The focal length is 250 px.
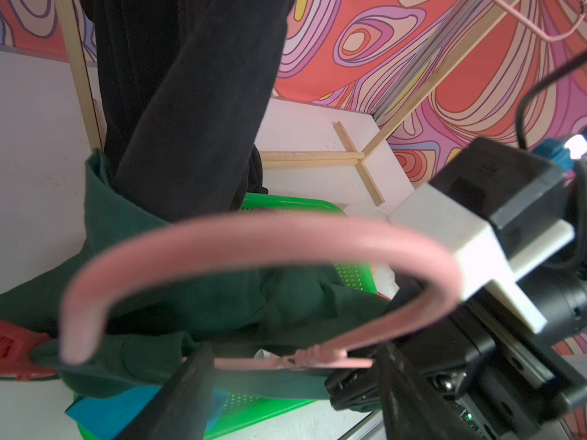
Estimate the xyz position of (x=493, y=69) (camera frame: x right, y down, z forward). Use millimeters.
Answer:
(535, -377, 653)

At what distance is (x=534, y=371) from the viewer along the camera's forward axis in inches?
4.66

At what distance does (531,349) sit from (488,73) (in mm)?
804

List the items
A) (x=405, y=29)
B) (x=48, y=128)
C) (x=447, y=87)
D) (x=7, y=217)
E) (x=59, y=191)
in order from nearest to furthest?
(x=7, y=217), (x=59, y=191), (x=48, y=128), (x=405, y=29), (x=447, y=87)

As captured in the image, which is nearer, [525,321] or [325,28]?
[525,321]

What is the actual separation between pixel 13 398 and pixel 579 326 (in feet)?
1.55

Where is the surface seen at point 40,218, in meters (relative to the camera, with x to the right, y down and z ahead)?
(-0.339, -0.002, 0.328)

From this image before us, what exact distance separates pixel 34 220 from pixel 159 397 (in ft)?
1.32

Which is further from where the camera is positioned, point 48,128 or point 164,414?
point 48,128

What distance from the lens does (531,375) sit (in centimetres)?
11.9

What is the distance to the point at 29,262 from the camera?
30.4 centimetres

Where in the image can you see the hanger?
(263, 232)

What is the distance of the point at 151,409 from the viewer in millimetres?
64

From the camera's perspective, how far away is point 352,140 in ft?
2.51

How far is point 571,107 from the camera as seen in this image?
54.3 centimetres

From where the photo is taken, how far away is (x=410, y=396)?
6.8 centimetres

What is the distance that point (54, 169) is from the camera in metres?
0.36

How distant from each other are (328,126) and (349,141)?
0.275 feet
